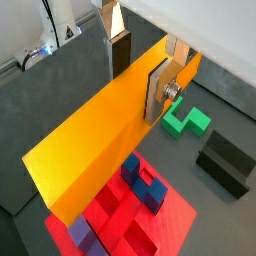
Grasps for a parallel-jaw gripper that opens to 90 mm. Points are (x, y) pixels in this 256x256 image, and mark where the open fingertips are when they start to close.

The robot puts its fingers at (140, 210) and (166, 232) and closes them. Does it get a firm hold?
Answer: No

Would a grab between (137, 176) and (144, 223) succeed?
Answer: No

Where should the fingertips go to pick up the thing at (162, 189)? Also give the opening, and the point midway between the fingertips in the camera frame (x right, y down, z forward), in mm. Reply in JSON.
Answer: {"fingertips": [[145, 185], [165, 208]], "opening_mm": 53, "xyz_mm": [62, 104, 321]}

